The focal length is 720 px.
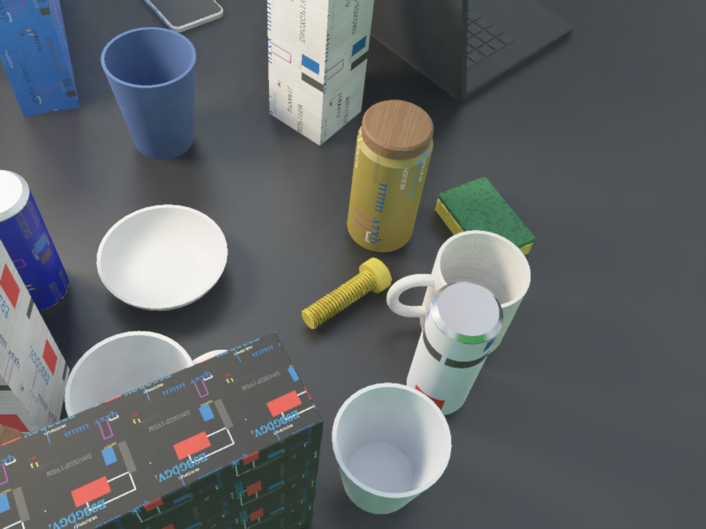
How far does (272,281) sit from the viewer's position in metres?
0.678

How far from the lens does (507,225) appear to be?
707 millimetres

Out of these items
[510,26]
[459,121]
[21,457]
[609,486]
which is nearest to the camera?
[21,457]

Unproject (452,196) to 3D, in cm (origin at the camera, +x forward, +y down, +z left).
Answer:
(72.3, -6.9, -10.0)

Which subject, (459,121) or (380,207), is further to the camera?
(459,121)

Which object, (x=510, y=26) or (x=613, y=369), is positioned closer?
(x=613, y=369)

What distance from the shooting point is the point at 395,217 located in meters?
0.658

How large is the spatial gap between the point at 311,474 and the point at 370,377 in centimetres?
17.9

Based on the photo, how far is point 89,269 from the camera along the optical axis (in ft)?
2.197

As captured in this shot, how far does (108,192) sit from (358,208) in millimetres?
259

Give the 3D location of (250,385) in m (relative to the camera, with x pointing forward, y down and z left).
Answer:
(0.401, 0.068, 0.057)

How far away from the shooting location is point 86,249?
68.2 centimetres

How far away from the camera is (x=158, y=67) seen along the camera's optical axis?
73.8cm

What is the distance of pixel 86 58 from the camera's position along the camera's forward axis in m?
0.835

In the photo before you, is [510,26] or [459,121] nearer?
[459,121]

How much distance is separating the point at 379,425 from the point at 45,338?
10.47 inches

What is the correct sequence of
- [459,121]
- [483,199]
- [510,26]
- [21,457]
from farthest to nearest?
[510,26]
[459,121]
[483,199]
[21,457]

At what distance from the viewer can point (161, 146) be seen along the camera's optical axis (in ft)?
2.414

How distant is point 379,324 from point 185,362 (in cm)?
19.7

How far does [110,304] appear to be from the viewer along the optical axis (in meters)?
0.650

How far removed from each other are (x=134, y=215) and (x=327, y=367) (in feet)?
0.758

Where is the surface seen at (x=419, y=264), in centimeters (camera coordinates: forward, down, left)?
(70.3, 0.0, -6.5)

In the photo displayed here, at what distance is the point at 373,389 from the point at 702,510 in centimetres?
29.4
